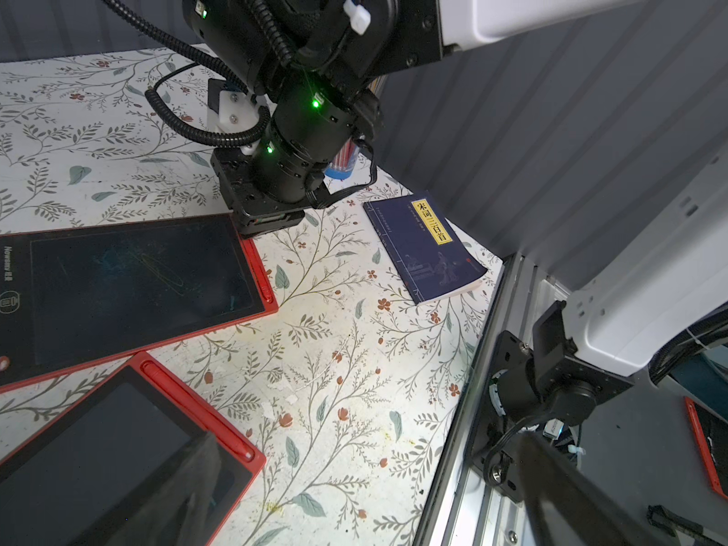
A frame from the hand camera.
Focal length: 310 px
Find the distance between the surface at (20, 31) and the camera. (in cm) Tell me briefly. -> Estimated at 41.1 cm.
The blue book at pixel (424, 245) or the surface at (280, 188), farther from camera? Answer in a sentence. -> The blue book at pixel (424, 245) is the more distant one.
What's the range from the camera to the surface at (281, 424), in cm? Tell me briefly. -> About 28.4 cm from the camera.
What's the depth to the red stylus at pixel (261, 279), in cm? Tell me briefly. -> 35.7 cm from the camera.
What's the z-distance of the surface at (208, 280) from the camera, in cm? Answer in a sentence. -> It's about 33.2 cm away.
Is it the surface at (227, 349) or the surface at (403, 342) that's farther from the camera? Answer in a sentence. -> The surface at (403, 342) is further.
